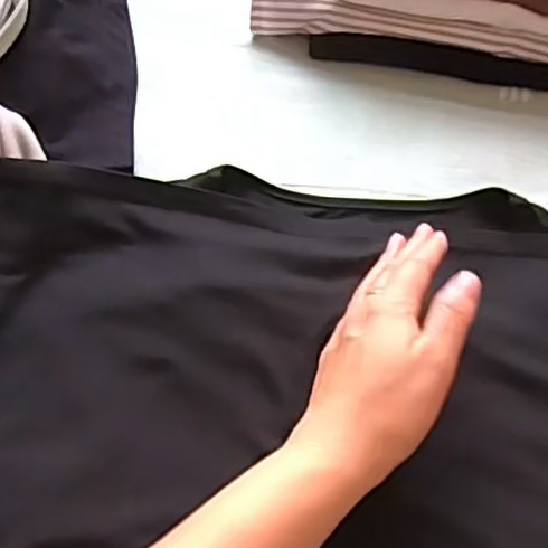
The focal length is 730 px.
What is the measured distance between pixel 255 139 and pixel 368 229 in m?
0.104

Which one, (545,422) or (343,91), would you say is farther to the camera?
(343,91)

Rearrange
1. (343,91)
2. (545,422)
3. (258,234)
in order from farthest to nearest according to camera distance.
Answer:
(343,91)
(258,234)
(545,422)

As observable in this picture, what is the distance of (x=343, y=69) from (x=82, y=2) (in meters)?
0.202

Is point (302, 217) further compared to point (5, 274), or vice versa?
point (302, 217)

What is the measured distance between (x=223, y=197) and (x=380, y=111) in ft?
0.463

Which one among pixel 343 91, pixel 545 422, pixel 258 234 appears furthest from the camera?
pixel 343 91

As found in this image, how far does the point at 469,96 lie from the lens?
21.68 inches

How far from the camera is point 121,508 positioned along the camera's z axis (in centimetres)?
37.7

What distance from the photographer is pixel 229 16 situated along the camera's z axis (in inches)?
22.65

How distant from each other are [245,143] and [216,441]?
0.691ft

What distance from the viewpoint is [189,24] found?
569 millimetres

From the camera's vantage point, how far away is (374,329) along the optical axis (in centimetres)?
35.9

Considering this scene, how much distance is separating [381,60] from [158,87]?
17.3 centimetres

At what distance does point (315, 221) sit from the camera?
1.559 feet

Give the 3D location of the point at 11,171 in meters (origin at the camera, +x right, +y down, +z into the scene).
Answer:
(-0.158, -0.062, 0.431)

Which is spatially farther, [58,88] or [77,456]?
[58,88]

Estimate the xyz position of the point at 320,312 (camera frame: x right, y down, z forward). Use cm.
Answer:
(2.7, 2.2, 43.7)

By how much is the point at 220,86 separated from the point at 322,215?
135 mm

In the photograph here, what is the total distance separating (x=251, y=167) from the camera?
1.616 ft

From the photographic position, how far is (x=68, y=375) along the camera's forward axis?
1.295 feet

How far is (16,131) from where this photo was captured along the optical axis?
45.5 centimetres

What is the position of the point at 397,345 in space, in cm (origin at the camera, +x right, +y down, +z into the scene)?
(5.8, 3.3, 35.1)
